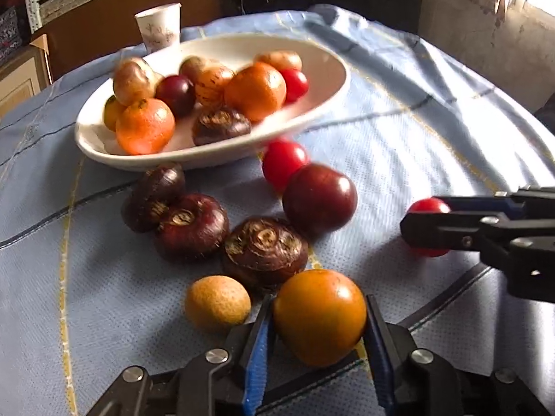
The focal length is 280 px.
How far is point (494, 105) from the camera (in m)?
0.288
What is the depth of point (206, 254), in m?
0.135
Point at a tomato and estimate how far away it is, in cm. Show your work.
Pixel: (285, 157)
Edges: (266, 179), (297, 143)
Size in pixels = sqrt((297 - 266)^2 + (179 - 143)^2) = 48 px
Real size ≈ 2.9 cm
Depth = focal length * real size / size in pixels = 280 * 2.9 / 48 = 16.9 cm
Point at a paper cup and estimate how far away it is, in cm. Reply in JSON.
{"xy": [160, 22], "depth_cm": 27.6}
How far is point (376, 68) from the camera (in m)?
0.303
